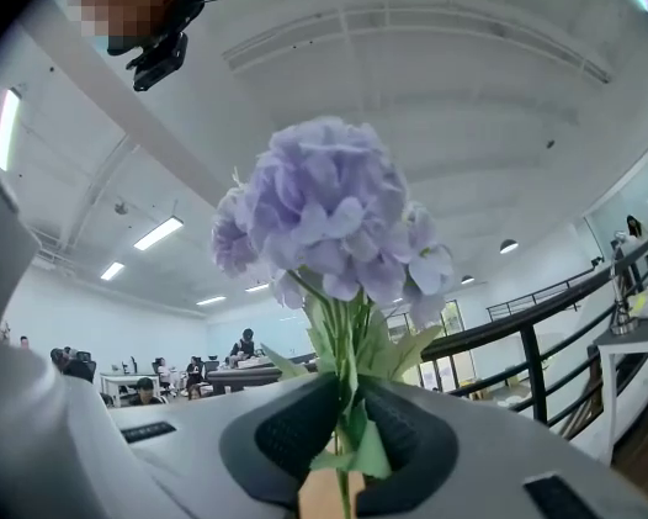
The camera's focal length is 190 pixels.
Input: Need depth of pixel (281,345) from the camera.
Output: approximately 504.2 cm
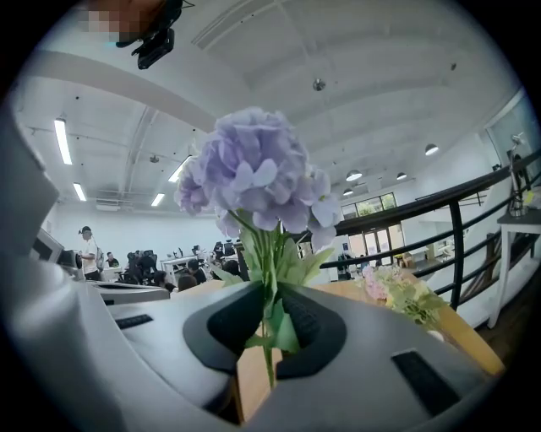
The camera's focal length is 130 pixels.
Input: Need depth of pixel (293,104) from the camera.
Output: approximately 221.0 cm
